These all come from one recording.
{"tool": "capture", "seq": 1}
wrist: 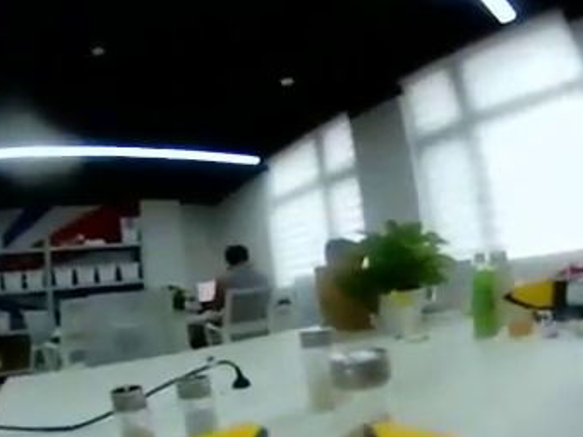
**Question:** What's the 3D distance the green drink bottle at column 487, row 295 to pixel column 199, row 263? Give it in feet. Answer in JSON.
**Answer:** {"estimate_ft": 16.3}

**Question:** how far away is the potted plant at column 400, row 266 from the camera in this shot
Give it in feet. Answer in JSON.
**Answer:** {"estimate_ft": 3.6}

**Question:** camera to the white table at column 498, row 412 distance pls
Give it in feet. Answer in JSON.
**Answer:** {"estimate_ft": 1.1}

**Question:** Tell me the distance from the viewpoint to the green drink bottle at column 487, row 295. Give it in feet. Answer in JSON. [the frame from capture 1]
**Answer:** {"estimate_ft": 2.6}

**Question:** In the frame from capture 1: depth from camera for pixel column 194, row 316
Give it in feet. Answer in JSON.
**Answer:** {"estimate_ft": 10.7}

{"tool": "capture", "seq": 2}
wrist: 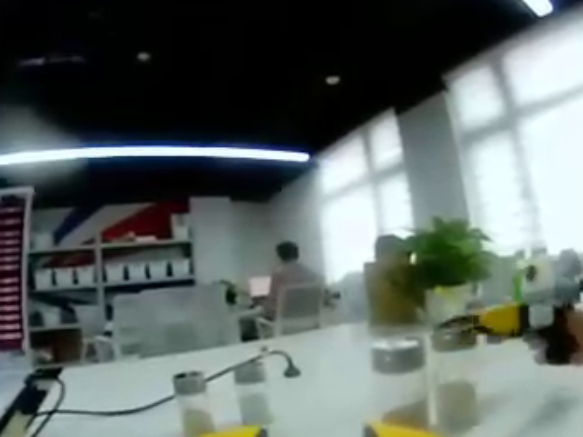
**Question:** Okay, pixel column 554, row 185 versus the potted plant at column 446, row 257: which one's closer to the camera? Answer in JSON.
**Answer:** {"estimate": "potted plant at column 446, row 257"}

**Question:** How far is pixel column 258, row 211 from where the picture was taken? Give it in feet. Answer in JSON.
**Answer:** {"estimate_ft": 19.4}

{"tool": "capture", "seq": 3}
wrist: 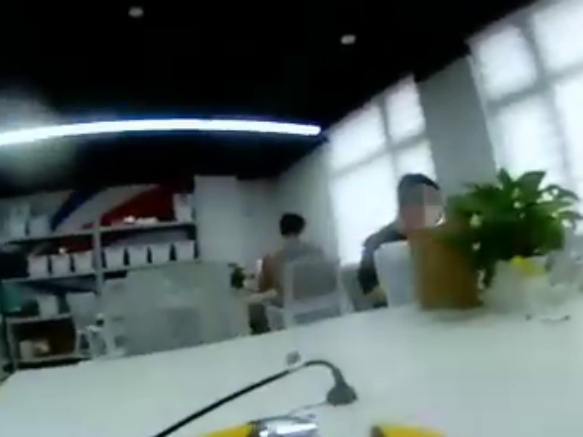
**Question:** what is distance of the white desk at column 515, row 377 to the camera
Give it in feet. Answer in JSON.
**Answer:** {"estimate_ft": 1.1}

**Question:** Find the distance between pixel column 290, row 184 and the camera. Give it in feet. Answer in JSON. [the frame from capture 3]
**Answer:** {"estimate_ft": 18.3}

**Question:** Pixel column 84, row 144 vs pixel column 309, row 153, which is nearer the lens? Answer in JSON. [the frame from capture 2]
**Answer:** {"estimate": "pixel column 84, row 144"}

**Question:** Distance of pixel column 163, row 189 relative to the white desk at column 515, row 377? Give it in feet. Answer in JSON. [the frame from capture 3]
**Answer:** {"estimate_ft": 17.0}

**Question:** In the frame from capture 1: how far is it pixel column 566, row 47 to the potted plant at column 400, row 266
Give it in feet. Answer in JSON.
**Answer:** {"estimate_ft": 7.7}

